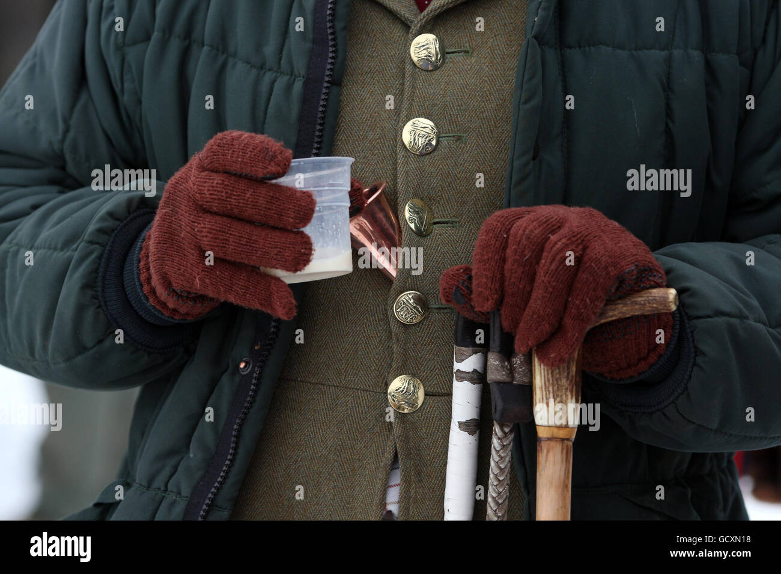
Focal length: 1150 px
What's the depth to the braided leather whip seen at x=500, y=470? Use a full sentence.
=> From where the picture was taken, the braided leather whip seen at x=500, y=470 is about 70.5 cm away.
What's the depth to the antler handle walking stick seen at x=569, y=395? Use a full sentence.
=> From where the picture was taken, the antler handle walking stick seen at x=569, y=395 is about 66.8 cm away.
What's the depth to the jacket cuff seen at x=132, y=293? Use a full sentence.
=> From where the picture was taken, the jacket cuff seen at x=132, y=293 is about 72.5 cm away.
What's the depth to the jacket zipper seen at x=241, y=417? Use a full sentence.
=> From where the picture was taken, the jacket zipper seen at x=241, y=417 is about 74.8 cm away.
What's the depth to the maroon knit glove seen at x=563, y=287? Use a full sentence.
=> From where the picture was taken, the maroon knit glove seen at x=563, y=287 is about 62.8 cm away.
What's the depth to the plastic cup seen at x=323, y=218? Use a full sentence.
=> From where the picture was taken, the plastic cup seen at x=323, y=218 is about 67.9 cm away.
